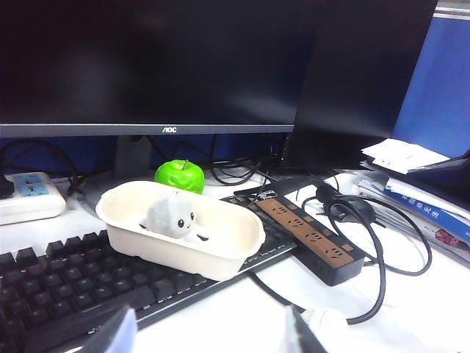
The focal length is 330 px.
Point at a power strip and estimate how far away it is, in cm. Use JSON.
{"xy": [37, 198], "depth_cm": 46.3}
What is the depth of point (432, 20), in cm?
81.0
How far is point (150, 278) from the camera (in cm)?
35.9
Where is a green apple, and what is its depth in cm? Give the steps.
Location: (178, 173)
Opposite edges: (158, 167), (203, 180)
Span in the image = sqrt((203 - 158)^2 + (180 - 167)^2) = 47 px
Physical span: about 7.4 cm
Distance from the camera = focal length * physical span / span in the image = 330 * 7.4 / 47 = 52.0 cm
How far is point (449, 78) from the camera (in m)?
0.797
